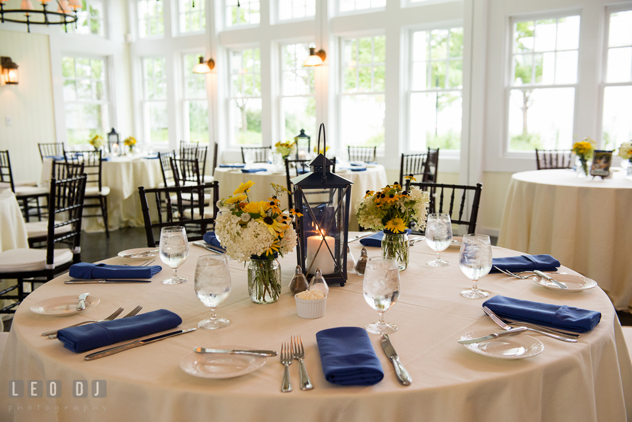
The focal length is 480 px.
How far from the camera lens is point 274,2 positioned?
283 inches

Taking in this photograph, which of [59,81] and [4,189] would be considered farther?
[59,81]

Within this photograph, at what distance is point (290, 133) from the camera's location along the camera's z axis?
750 cm

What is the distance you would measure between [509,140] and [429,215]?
4365 millimetres

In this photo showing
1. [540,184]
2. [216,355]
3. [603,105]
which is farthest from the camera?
[603,105]

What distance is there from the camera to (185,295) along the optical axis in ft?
4.80

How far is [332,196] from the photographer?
1510mm

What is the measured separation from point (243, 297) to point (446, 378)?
0.68m

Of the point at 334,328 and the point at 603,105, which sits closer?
the point at 334,328

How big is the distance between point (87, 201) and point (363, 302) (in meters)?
5.81

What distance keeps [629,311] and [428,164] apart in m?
2.48

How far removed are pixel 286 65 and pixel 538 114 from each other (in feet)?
12.1

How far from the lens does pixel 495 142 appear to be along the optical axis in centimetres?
567

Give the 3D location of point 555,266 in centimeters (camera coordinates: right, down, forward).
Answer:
(82, 19, 166)

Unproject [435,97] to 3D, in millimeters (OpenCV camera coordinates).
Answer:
(1541, -1460, 6234)

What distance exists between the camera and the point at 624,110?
5.10m

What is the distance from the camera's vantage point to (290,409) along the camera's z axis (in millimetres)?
889

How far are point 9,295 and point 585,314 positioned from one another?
3370 millimetres

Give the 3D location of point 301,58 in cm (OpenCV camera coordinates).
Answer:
(-21, -227, 719)

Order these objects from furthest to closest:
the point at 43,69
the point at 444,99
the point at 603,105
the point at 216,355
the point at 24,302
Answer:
the point at 43,69, the point at 444,99, the point at 603,105, the point at 24,302, the point at 216,355

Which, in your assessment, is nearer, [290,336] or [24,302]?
[290,336]

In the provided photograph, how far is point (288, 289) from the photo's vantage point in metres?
1.49

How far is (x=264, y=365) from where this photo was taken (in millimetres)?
1005
